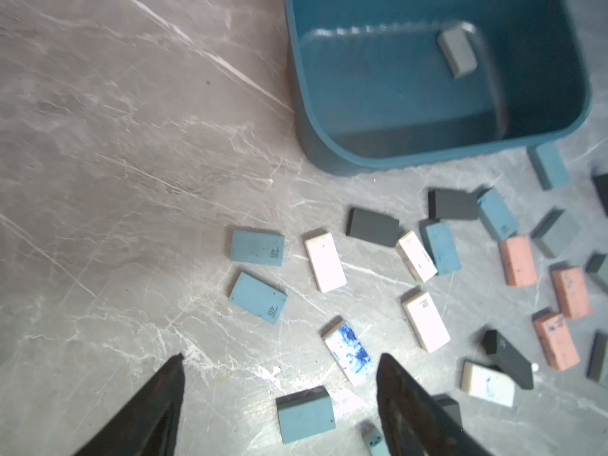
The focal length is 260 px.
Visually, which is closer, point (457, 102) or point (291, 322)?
point (291, 322)

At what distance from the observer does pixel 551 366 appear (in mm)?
270

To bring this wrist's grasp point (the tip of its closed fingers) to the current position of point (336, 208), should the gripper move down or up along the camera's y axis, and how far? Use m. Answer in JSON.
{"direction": "up", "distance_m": 0.066}

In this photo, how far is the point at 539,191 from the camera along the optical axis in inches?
11.44

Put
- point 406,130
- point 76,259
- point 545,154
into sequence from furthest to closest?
point 545,154 → point 406,130 → point 76,259

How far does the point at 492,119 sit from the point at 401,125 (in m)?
0.10

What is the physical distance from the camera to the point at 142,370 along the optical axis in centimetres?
19.2

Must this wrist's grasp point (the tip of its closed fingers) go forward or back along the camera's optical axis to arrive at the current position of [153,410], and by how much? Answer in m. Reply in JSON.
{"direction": "back", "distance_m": 0.026}

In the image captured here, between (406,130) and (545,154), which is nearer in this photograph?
(406,130)

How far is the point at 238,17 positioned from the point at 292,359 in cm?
30.1

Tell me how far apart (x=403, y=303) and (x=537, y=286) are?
0.15 m

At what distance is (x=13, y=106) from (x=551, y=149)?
1.666ft

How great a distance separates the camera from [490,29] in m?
0.28

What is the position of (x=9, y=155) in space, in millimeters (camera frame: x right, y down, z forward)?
(-239, -55, 186)

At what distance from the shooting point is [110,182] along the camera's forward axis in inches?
7.88

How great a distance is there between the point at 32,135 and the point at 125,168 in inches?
3.03

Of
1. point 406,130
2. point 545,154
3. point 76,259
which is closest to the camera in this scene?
point 76,259

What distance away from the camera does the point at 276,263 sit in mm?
215

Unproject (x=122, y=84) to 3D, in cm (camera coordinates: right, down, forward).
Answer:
(-16.0, -11.8, 21.0)

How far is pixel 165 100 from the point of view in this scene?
0.22m

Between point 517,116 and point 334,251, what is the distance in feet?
0.75

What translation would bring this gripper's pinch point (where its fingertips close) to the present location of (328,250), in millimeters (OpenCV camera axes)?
(28, -31, 129)

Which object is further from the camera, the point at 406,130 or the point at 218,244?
the point at 406,130

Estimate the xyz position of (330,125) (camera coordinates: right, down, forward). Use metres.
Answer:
(0.024, -0.091, 0.243)

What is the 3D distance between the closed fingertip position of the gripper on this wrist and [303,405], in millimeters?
140

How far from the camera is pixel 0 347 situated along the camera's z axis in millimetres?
173

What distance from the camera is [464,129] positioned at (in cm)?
27.4
